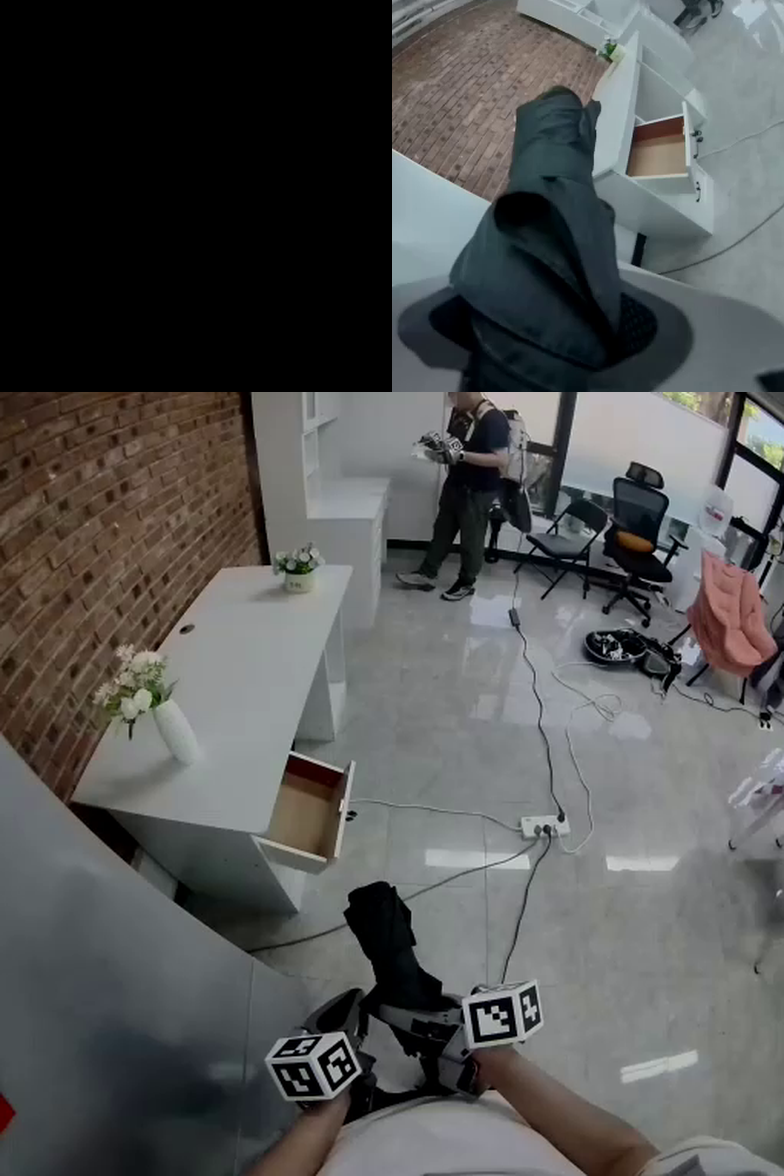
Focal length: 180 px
The drawer @ (662, 153) sits 0.772 m from the camera.
The spot at (554, 73) sits 1.323 m from the camera.
The spot at (705, 134) sits 1.167 m from the camera.
The spot at (411, 51) sits 0.675 m from the camera.
The spot at (675, 137) sits 0.764 m from the camera.
The spot at (463, 96) sits 0.877 m from the camera.
Measured point to point, the spot at (554, 73) and the drawer @ (662, 153) are 1.204 m apart.
Along the camera's viewing axis, the spot at (405, 115) is 0.648 m out.
